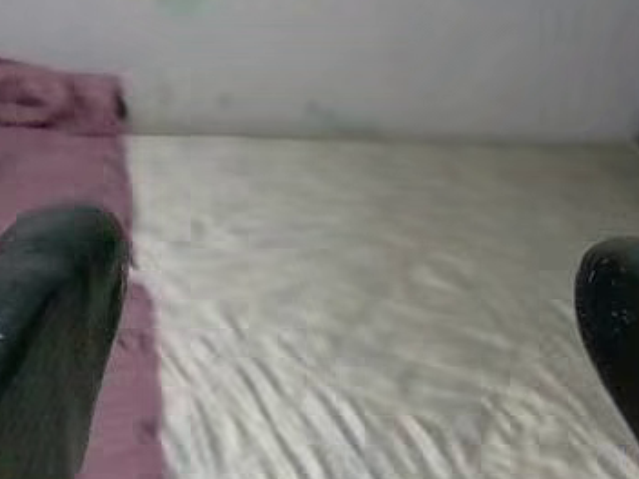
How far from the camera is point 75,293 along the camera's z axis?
0.08 metres

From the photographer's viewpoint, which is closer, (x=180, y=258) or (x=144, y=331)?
(x=144, y=331)

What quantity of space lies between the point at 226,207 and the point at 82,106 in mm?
306

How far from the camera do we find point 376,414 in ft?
2.50

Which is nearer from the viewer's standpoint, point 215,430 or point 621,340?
point 621,340

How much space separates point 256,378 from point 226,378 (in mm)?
33

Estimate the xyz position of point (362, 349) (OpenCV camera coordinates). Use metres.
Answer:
(0.049, 0.126, 0.859)

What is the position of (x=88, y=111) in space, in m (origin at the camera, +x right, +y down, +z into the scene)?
(-0.381, -0.212, 1.198)

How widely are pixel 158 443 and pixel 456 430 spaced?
301mm

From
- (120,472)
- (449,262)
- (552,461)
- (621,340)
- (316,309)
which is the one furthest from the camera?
(449,262)

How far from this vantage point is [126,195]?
1.08 metres

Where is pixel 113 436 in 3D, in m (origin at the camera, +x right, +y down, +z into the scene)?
(-0.181, 0.172, 0.651)

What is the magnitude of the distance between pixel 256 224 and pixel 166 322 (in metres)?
0.29

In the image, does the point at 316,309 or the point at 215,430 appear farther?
the point at 316,309

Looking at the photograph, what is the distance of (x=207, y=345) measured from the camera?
2.688 feet

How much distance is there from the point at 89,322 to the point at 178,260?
899mm

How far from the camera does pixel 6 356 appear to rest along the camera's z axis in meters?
0.07

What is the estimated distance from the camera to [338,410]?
2.493ft

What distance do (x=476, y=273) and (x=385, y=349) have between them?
0.27 m

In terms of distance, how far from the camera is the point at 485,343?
2.987ft

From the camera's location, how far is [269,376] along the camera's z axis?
789 mm

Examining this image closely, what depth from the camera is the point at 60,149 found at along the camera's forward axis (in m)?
1.14

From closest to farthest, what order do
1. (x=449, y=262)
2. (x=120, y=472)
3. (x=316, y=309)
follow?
(x=120, y=472) < (x=316, y=309) < (x=449, y=262)
